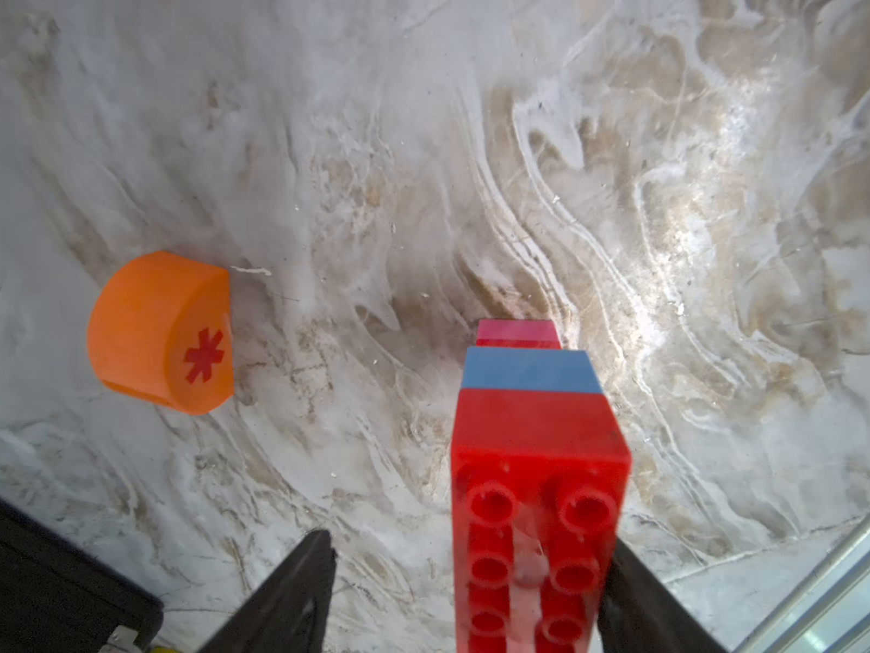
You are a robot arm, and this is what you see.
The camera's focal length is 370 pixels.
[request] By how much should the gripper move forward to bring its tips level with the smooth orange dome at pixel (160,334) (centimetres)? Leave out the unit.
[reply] 6.2
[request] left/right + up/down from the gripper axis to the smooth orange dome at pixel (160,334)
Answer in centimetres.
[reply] left: 11.3 / up: 2.7
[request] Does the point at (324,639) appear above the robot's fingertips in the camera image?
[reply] no
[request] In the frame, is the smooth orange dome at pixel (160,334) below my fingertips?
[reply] no
